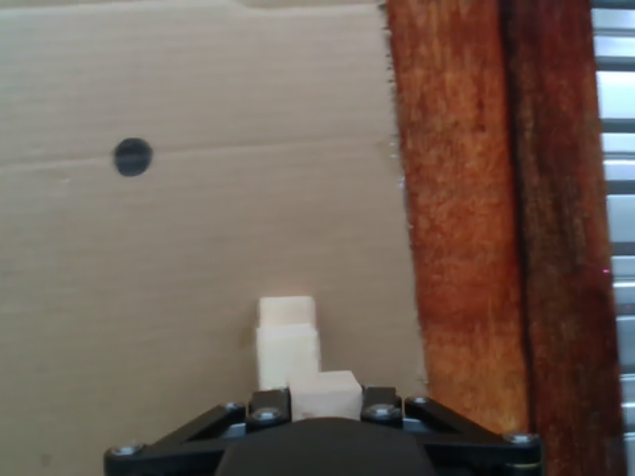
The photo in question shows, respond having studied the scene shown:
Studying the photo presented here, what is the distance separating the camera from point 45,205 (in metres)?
0.341

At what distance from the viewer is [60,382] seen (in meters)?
0.344

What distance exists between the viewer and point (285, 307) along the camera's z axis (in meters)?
0.329

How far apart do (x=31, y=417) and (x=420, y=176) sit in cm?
26.5

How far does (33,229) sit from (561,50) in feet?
1.098

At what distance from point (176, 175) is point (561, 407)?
0.281m

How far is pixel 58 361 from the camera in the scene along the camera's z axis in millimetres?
344

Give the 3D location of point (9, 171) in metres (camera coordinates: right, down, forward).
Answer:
(-0.171, -0.037, 0.339)

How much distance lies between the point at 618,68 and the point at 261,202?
0.244m

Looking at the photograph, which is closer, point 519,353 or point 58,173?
point 58,173

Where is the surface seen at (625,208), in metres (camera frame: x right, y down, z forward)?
(0.199, -0.019, 0.383)

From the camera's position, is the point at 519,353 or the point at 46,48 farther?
the point at 519,353

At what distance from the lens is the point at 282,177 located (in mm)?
353

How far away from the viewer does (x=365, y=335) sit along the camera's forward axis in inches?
14.26

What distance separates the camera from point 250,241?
1.155ft

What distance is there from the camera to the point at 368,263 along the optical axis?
361 mm

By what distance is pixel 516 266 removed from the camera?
37.6cm

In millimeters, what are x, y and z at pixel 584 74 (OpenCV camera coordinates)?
(169, -104, 376)

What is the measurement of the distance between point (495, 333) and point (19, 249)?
28.7 cm

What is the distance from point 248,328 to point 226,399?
43mm

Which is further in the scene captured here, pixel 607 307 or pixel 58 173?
pixel 607 307
